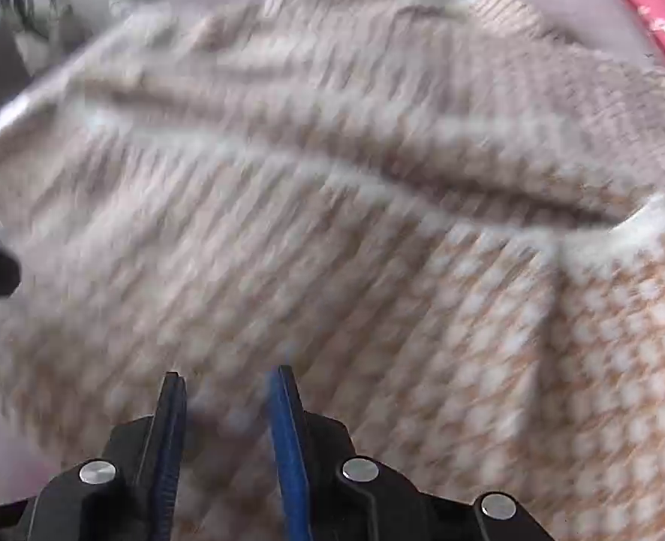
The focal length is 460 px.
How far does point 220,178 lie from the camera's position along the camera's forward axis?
0.182 m

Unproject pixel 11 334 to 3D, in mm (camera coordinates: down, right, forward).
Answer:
(26, -124, 148)

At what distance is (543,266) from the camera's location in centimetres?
16.4

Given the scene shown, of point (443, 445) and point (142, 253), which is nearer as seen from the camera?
point (443, 445)

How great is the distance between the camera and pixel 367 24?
0.277m

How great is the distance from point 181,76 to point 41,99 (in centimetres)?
10.3

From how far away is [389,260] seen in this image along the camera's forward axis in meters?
0.166

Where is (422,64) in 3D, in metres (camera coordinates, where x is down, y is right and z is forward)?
(-0.114, 0.056, 0.240)

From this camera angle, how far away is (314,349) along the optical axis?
146 millimetres

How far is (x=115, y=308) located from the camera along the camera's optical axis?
0.153 metres

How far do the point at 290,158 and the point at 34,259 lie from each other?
0.400 feet

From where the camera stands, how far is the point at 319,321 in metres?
0.150

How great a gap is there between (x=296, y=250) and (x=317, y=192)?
27mm

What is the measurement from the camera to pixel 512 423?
0.432 feet

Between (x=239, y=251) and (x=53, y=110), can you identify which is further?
(x=53, y=110)

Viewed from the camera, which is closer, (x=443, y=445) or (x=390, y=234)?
(x=443, y=445)

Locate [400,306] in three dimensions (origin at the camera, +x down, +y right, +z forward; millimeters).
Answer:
(12, 24, 160)

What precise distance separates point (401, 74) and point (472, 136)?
6.1cm

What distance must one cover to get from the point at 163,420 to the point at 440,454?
0.086 meters

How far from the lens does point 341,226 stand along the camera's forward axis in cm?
16.8

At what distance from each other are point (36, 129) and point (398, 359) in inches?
9.91

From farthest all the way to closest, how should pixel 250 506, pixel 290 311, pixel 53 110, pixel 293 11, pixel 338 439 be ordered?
pixel 293 11 → pixel 53 110 → pixel 290 311 → pixel 250 506 → pixel 338 439

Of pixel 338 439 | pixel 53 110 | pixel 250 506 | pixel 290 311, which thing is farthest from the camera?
pixel 53 110
